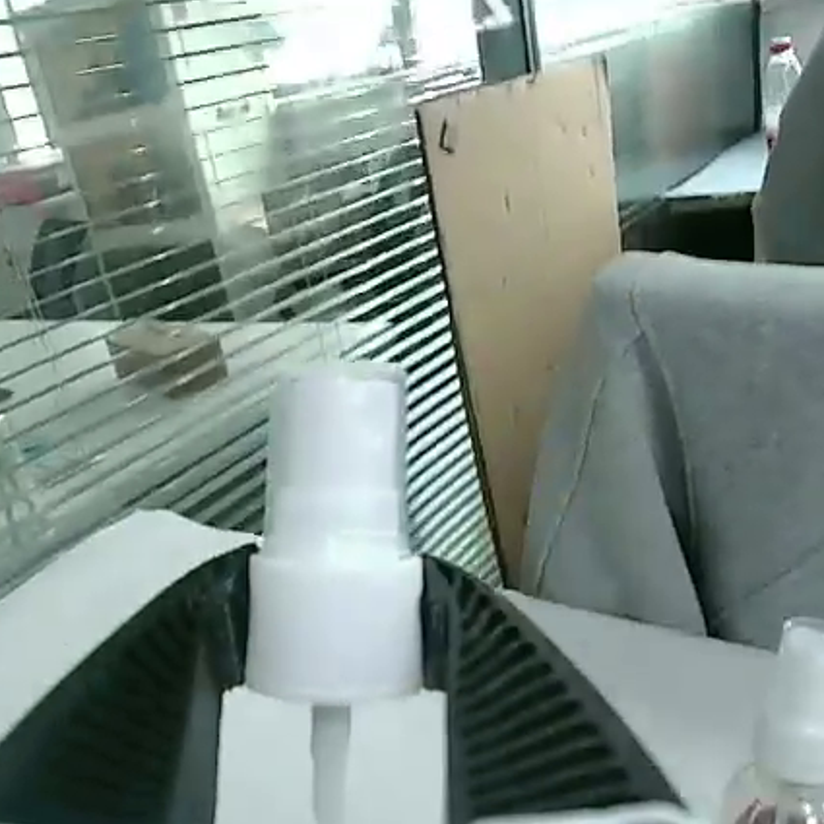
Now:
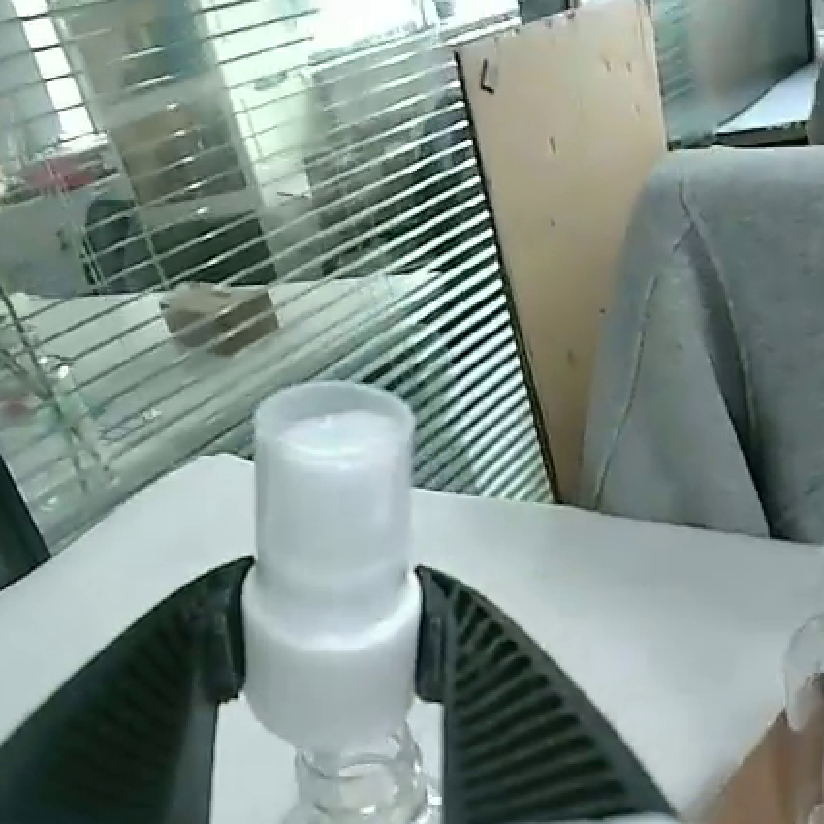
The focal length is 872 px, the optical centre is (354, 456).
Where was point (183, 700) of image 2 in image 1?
on the gripper
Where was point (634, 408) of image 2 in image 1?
[579, 499]
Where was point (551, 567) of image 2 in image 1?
hidden
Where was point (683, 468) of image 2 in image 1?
[625, 562]
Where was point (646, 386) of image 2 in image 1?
[591, 480]
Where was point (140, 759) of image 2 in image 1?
on the gripper
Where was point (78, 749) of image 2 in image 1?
on the gripper
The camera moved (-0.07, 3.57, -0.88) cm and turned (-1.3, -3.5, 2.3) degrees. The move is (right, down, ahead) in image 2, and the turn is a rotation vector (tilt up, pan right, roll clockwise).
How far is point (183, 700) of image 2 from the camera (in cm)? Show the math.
Same point in image 1: it moves with the camera, so can't triangulate
Depth by eye ≈ 10.2 cm
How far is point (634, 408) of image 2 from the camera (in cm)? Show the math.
Same point in image 1: (579, 499)
Lens distortion: small
With the camera's turn undone = (579, 499) rotated by (1.3, 3.5, -2.3) degrees = (638, 469)
Parallax in y = 469 − 408 = 61 px
Pixels from centre = 469 − 456 = 13 px
Depth = (focal length × move down − pixels from centre × move ahead) / parallax = (872 × 3.57 − 13 × (-0.88)) / 61 = (3113.04 − (-11.44)) / 61 = 3124.48 / 61 = 51.2 cm
